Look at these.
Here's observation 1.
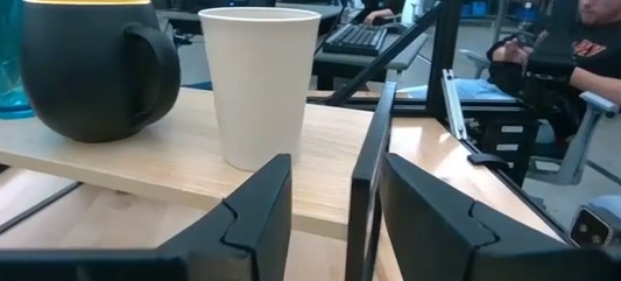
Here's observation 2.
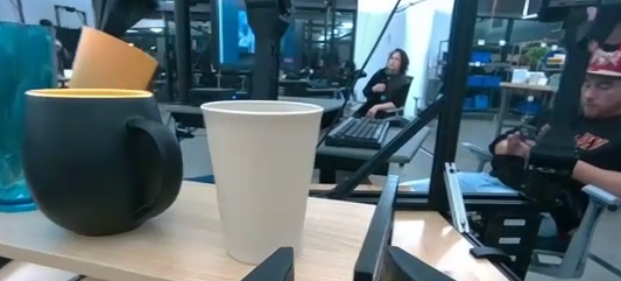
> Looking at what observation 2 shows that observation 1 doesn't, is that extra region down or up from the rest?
up
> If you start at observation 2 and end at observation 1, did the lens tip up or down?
down
